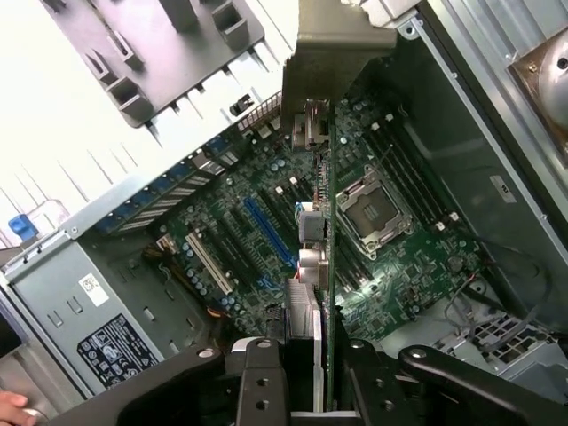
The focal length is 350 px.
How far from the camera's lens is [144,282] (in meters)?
0.343

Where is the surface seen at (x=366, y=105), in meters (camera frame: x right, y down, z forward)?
(0.101, -0.137, 0.424)

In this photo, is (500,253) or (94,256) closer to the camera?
(94,256)

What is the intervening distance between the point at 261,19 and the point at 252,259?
30.2cm

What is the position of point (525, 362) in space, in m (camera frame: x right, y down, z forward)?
(0.258, 0.154, 0.367)

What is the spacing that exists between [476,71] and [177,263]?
36.5 centimetres

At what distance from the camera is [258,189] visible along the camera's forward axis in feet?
1.404

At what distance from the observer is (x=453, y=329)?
448 mm

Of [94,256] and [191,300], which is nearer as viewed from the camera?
[94,256]

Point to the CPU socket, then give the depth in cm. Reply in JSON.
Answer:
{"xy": [372, 210], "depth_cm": 42.9}

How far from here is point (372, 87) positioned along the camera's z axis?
1.389 ft

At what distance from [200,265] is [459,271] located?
324 millimetres

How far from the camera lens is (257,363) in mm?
95

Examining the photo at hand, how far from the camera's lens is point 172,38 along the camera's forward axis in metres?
0.432

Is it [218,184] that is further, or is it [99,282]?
[218,184]

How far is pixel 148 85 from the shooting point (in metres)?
0.435

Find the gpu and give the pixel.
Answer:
[319, 267]

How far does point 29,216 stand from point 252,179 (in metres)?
0.227

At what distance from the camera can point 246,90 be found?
0.910 feet
